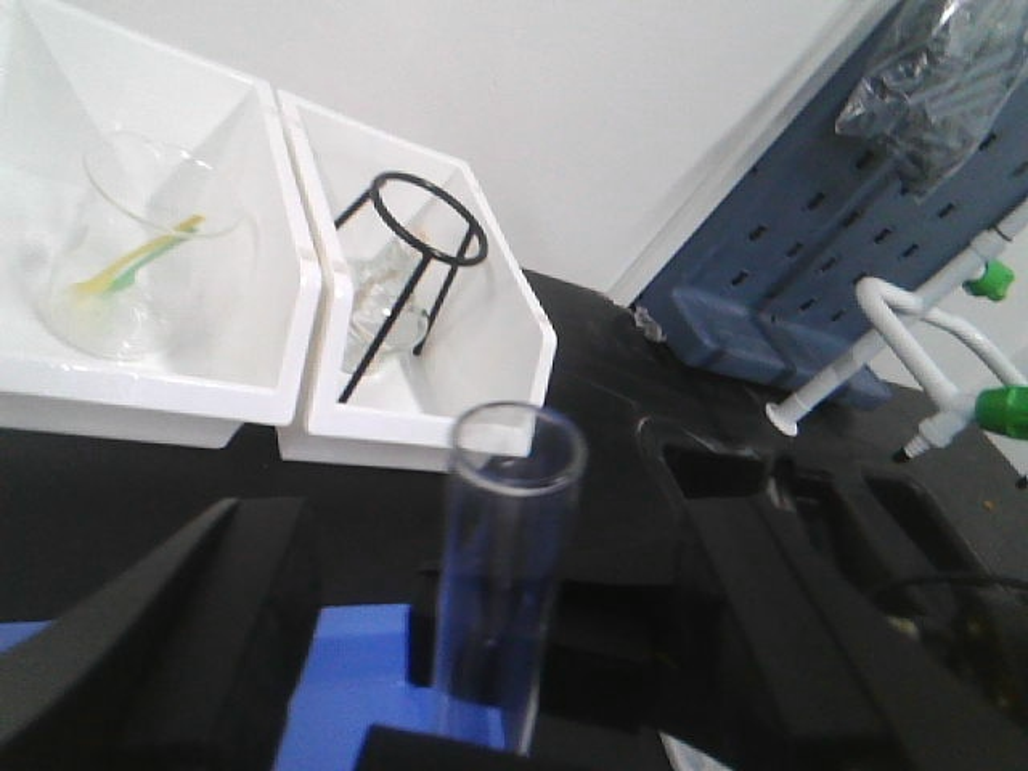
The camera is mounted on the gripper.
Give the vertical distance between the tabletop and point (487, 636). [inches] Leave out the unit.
9.8
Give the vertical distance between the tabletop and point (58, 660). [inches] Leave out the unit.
10.5
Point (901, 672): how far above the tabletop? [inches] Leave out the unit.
12.0
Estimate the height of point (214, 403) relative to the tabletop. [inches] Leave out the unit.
2.3
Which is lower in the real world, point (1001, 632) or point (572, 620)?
point (572, 620)
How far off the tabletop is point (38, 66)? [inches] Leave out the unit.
3.1
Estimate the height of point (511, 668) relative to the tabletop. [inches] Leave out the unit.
9.5
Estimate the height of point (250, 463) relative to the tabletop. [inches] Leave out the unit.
0.0
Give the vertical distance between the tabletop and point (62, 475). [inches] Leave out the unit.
0.0
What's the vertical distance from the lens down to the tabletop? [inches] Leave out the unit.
13.5
